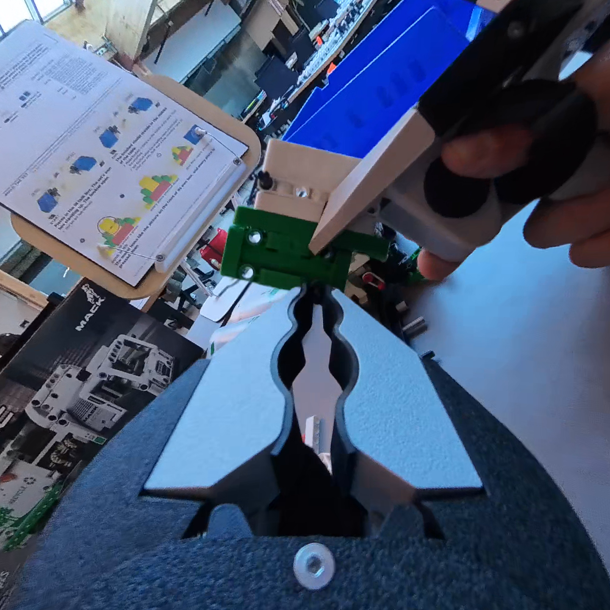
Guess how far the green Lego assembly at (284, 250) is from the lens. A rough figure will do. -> ~15 cm.
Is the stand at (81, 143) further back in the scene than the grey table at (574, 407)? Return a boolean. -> True
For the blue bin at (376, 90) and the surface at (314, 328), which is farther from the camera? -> The blue bin at (376, 90).
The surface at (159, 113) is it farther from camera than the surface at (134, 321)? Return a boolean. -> True
